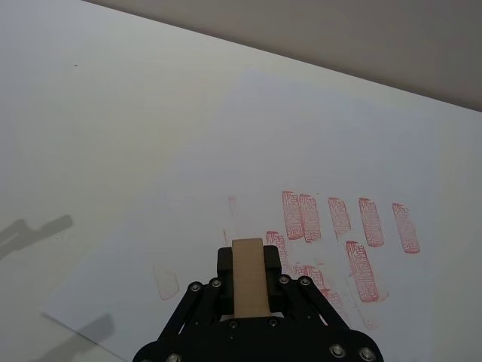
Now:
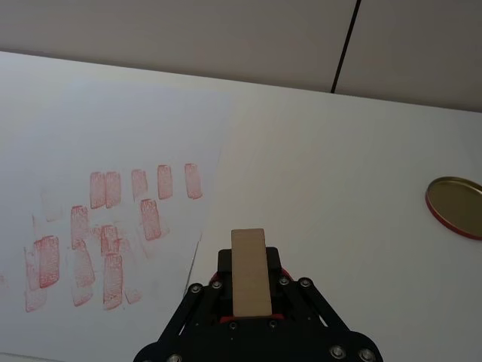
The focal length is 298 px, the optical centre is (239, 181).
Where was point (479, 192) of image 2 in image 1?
out of view
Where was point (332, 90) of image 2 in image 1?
out of view
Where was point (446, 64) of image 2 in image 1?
out of view
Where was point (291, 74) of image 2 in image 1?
out of view
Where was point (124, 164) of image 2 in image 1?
[318, 187]
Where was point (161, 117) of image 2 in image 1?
[352, 133]
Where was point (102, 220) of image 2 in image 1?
[303, 258]
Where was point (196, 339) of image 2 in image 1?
on the gripper
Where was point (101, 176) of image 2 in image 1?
[294, 198]
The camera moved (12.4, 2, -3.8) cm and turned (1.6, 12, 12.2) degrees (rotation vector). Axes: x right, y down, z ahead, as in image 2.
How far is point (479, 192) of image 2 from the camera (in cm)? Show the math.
In image 1: out of view, so can't triangulate
Depth by eye ≈ 28.4 cm
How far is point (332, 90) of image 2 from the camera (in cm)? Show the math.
In image 1: out of view, so can't triangulate
Depth by eye ≈ 39.4 cm
